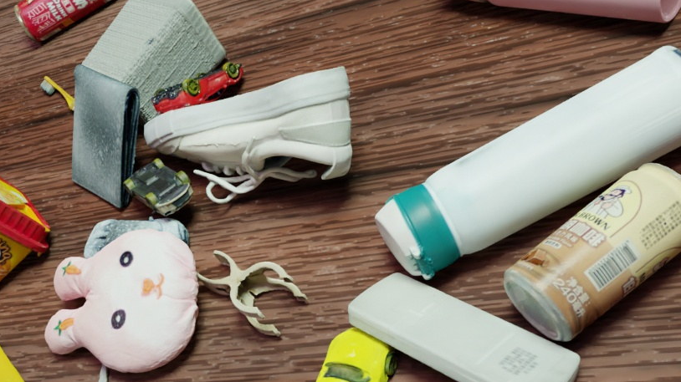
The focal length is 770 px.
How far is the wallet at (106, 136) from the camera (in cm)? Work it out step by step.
Endpoints: (108, 76), (103, 199)
Real size ~ 12.1 cm
Size in pixels = sqrt((108 - 103)**2 + (199 - 76)**2) = 123 px
Distance from the camera = focal length * real size / size in pixels = 770 * 12.1 / 123 = 75.7 cm
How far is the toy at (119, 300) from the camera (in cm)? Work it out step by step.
Endpoints: (46, 326), (196, 325)
Real size ~ 12.6 cm
Size in pixels = sqrt((196 - 46)**2 + (326 - 325)**2) = 150 px
Distance from the camera = focal length * real size / size in pixels = 770 * 12.6 / 150 = 64.7 cm
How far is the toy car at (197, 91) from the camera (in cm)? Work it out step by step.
Endpoints: (154, 107), (243, 71)
Real size ~ 9.4 cm
Size in pixels = sqrt((243 - 154)**2 + (107 - 71)**2) = 96 px
Distance from the camera = focal length * real size / size in pixels = 770 * 9.4 / 96 = 75.4 cm
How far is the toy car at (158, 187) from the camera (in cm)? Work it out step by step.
Endpoints: (136, 170), (184, 206)
Real size ~ 5.5 cm
Size in pixels = sqrt((184 - 136)**2 + (206 - 170)**2) = 60 px
Distance from the camera = focal length * real size / size in pixels = 770 * 5.5 / 60 = 70.6 cm
